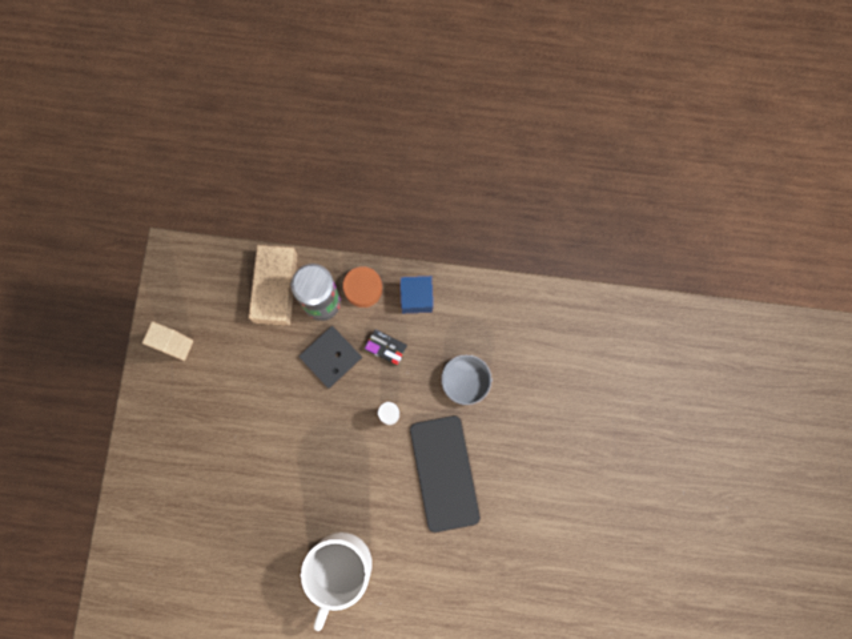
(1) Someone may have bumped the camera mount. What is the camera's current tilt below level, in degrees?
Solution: 80°.
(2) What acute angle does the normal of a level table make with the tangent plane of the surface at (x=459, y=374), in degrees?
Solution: 90°.
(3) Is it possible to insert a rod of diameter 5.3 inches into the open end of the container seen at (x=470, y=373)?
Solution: No.
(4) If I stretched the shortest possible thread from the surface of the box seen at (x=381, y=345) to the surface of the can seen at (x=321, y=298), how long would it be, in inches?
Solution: 2.4 inches.
